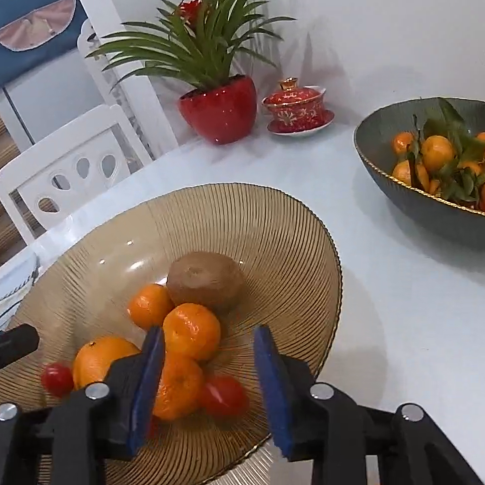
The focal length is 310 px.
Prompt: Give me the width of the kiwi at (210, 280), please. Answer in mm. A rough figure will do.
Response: 42 mm

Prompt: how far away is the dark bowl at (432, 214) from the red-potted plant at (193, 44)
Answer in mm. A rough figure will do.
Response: 462 mm

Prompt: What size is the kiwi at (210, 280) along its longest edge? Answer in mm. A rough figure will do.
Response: 60 mm

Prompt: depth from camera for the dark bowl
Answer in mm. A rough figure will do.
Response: 176 mm

